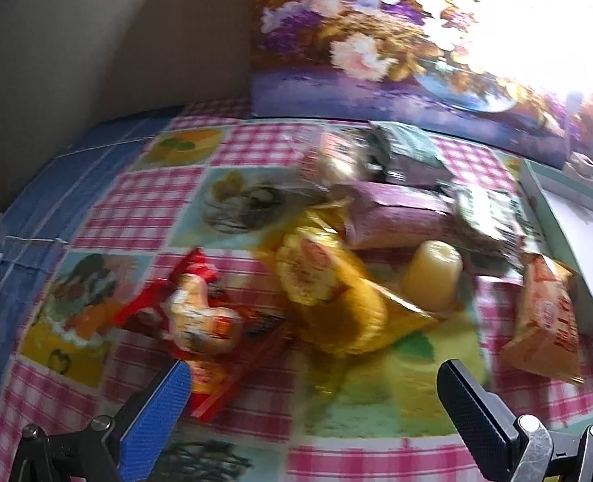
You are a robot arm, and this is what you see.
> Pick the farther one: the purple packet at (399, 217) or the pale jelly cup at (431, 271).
The purple packet
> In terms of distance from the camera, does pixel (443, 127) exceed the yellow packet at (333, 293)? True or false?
True
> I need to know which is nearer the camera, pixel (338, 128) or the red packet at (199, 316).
The red packet at (199, 316)
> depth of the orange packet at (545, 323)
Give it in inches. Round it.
About 5 inches
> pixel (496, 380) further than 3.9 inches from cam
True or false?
True
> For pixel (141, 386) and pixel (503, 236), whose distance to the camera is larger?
Pixel (503, 236)
